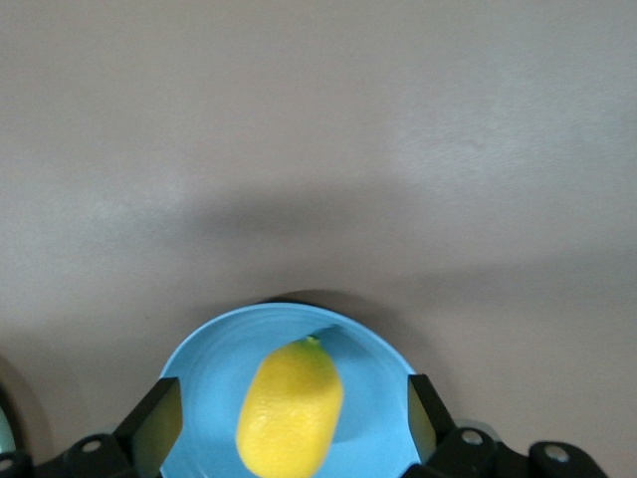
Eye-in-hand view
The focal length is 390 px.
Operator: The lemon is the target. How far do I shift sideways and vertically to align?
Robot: 0.5 cm to the left, 4.0 cm down
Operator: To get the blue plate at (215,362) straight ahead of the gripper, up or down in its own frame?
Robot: Down
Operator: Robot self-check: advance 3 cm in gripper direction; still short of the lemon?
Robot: Yes
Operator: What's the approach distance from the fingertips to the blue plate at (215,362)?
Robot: 10.5 cm
